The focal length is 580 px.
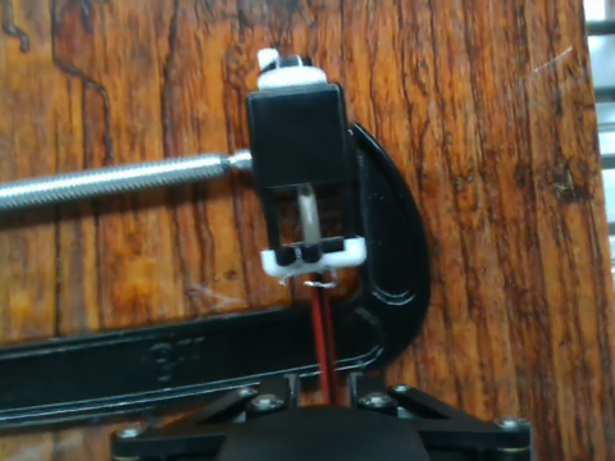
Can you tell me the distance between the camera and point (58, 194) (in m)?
0.31

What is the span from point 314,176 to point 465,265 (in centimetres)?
12.8

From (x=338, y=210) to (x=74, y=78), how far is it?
6.95 inches

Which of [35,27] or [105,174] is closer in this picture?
[105,174]

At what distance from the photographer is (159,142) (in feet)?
1.07

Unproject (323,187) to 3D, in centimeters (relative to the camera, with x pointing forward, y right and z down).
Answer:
(25.2, 0.7, -1.9)

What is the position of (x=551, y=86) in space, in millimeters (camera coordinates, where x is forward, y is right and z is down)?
(330, 141, -83)

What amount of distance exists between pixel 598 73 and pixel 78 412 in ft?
1.14

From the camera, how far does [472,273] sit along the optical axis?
32.8 centimetres

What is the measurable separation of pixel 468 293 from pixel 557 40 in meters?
0.16

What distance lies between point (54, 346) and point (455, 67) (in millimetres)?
268

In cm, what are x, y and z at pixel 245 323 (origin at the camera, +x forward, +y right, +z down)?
(31.2, -3.3, 5.0)

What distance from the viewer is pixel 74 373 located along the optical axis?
0.31 m

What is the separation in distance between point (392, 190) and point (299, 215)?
0.244 feet

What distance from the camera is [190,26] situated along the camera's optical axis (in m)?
0.33

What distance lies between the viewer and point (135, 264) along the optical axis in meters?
0.33

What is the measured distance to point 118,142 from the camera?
0.33 metres

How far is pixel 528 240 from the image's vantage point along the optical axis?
12.93 inches

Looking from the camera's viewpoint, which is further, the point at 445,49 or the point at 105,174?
the point at 445,49

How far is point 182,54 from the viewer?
32.8cm
